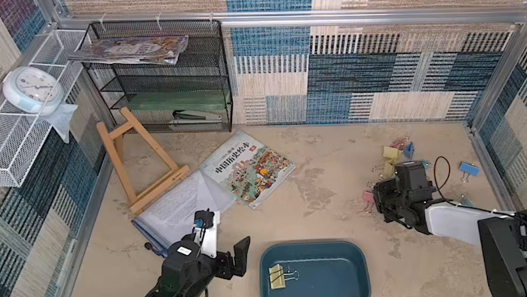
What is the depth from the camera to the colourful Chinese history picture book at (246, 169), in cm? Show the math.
Edges: (224, 191), (268, 147)
Physical size ≈ 19.2 cm
Size in the image = √((268 − 224)² + (191 − 147)²) = 62 px
Focal length ≈ 380 px
Distance from the camera = focal length × physical size ÷ size in the image = 380 × 19.2 ÷ 62 = 117.7 cm
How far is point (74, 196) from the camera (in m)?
1.034
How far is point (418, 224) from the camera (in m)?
0.746
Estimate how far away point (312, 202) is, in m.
1.050
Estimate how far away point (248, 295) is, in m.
0.887
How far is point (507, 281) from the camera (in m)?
0.504
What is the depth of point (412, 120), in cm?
126.5
